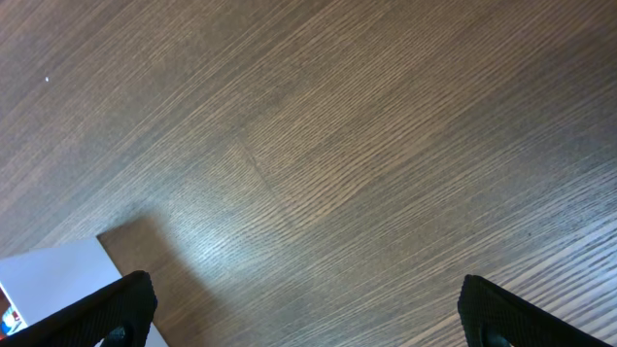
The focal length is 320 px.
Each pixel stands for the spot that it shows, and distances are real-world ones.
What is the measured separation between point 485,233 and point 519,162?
5.9cm

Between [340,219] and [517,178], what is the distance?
13.7 cm

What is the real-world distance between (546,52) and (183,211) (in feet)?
1.06

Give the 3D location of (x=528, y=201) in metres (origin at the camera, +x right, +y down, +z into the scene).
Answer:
(0.164, 0.021, 0.235)

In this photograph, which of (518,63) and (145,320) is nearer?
(145,320)

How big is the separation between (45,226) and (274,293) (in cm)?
25.7

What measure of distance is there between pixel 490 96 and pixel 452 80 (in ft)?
0.10

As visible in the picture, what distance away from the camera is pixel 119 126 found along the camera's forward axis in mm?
306

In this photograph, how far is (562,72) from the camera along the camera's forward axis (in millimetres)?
229

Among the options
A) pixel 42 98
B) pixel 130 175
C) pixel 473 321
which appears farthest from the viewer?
pixel 42 98

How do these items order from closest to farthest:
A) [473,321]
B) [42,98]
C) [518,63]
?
[473,321] → [518,63] → [42,98]

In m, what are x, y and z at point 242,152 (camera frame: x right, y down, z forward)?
(-0.059, -0.019, 0.280)

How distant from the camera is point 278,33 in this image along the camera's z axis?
27.2 centimetres

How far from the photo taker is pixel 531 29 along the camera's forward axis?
0.23m

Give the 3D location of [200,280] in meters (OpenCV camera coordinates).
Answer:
(-0.100, 0.099, 0.290)

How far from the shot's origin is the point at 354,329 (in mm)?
262

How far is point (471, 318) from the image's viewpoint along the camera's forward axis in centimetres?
8.9

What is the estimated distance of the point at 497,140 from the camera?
23.8 cm

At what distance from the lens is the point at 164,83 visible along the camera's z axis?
295 millimetres

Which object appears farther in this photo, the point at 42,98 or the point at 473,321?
the point at 42,98

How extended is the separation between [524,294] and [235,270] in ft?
0.76

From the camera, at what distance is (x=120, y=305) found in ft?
0.26

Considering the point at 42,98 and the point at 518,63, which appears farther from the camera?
the point at 42,98
